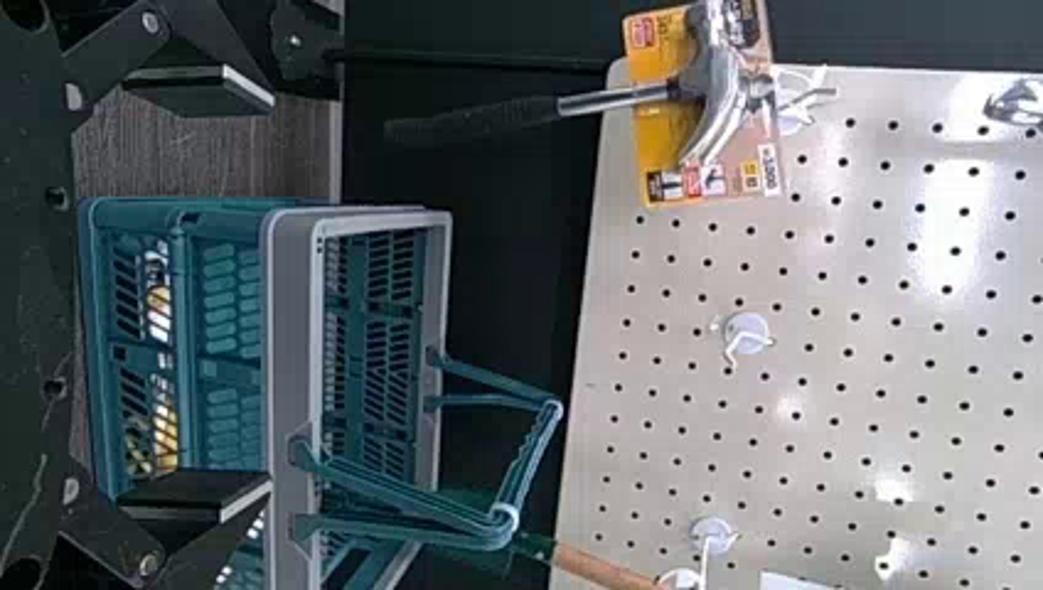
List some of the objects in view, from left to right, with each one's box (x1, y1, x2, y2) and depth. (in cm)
teal plastic shopping basket: [81, 197, 561, 590]; 29.2 cm
hammer: [384, 0, 772, 165]; 31.6 cm
white pegboard: [558, 69, 1043, 590]; 42.3 cm
white pegboard hook: [711, 312, 775, 369]; 42.9 cm
white pegboard hook: [772, 66, 839, 135]; 37.6 cm

